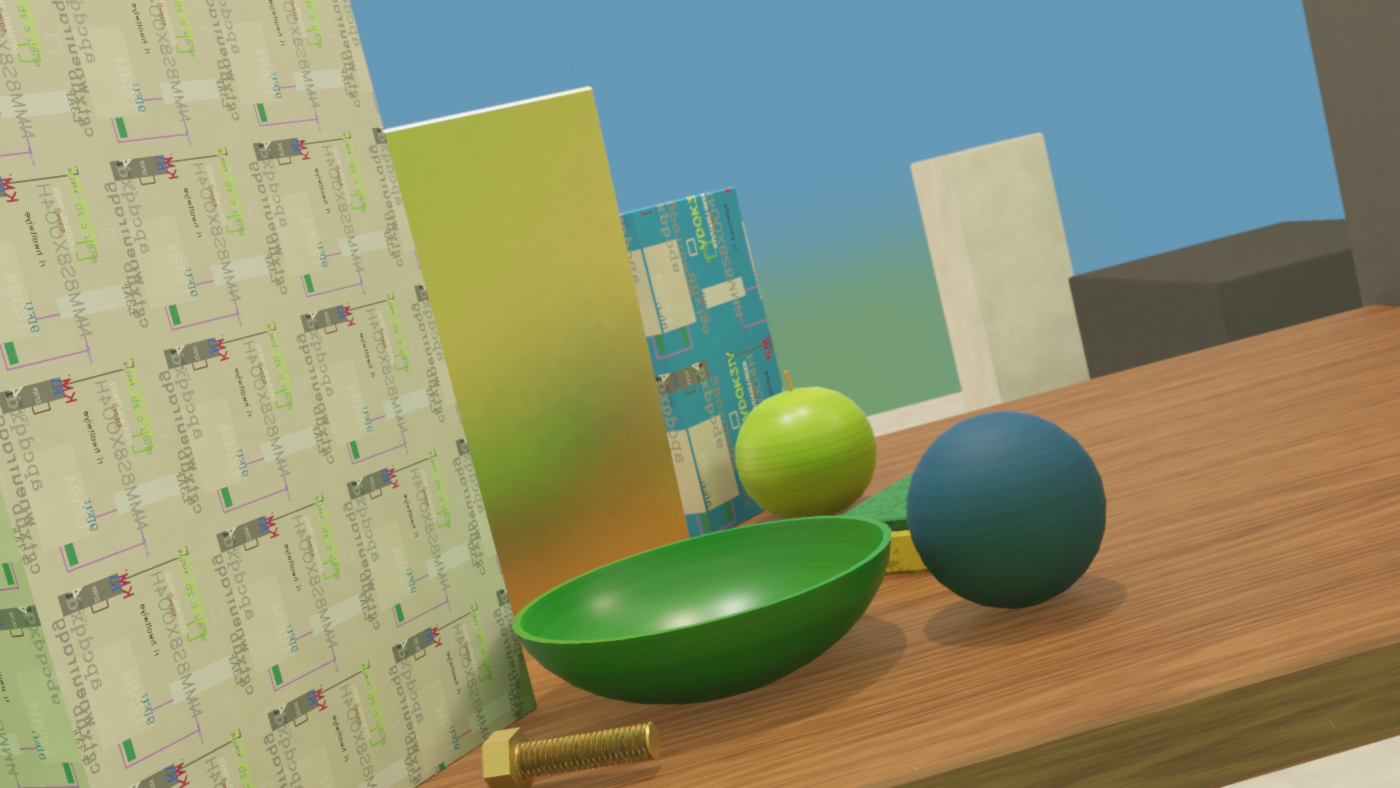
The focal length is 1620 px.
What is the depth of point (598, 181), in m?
0.717
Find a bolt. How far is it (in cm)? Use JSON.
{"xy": [563, 754], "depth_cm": 51.2}
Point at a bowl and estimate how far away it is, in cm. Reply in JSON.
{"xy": [705, 594], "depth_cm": 65.1}
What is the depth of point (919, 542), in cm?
57.6
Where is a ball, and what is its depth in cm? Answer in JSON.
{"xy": [1006, 509], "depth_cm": 55.1}
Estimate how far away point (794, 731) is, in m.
0.514
